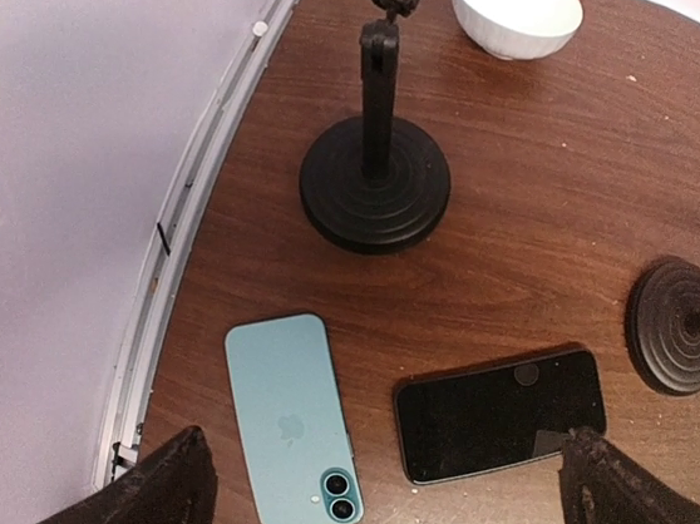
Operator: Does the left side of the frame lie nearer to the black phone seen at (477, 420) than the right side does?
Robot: no
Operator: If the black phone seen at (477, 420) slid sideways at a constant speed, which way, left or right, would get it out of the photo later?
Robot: left
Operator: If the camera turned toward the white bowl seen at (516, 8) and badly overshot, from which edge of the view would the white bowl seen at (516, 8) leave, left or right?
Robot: left
